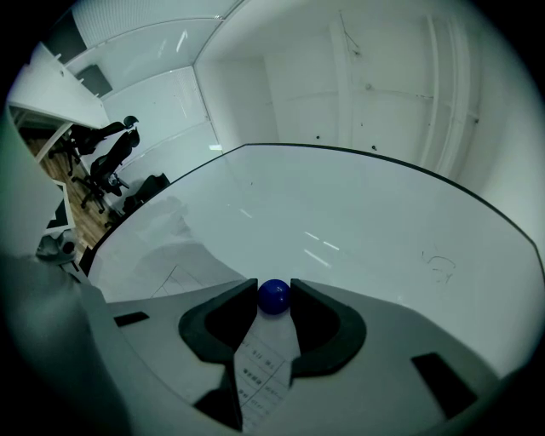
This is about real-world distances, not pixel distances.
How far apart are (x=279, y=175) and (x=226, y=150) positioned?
109.08 inches

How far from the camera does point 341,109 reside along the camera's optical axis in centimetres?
153.2

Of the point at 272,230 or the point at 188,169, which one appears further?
the point at 188,169

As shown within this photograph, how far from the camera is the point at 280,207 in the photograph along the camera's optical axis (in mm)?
187

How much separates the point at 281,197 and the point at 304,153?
21.3cm

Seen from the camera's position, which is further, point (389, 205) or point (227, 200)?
point (227, 200)

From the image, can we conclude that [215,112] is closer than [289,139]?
Yes

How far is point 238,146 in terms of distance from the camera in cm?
258.8

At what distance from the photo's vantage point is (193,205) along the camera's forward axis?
0.254 meters

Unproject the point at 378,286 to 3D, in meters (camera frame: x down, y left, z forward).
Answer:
(0.060, -0.090, 0.084)

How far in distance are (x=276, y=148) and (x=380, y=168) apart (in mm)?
338

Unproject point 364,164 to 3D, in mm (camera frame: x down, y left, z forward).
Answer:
(-113, -201, 236)

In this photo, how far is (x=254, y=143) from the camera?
0.608m

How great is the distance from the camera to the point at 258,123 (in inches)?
101.64

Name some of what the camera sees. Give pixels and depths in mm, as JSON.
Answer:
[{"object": "small round blue magnet", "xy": [274, 299], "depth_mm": 97}]

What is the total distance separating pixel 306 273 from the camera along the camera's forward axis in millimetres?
110

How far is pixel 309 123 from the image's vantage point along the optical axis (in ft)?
6.985

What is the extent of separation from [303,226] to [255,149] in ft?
1.506
